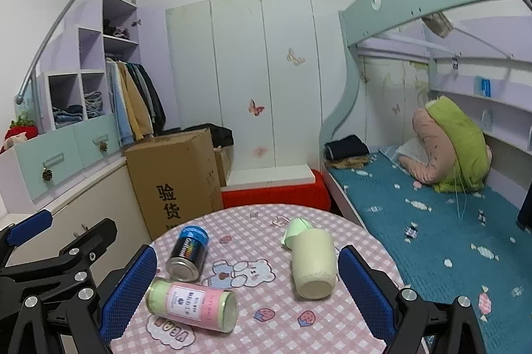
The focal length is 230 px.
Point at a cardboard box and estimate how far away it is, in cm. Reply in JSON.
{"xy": [173, 171], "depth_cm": 115.9}
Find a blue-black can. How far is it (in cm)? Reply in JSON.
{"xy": [185, 263], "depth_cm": 37.9}
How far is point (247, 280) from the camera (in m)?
0.394
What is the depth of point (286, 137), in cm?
178.5
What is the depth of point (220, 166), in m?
1.564
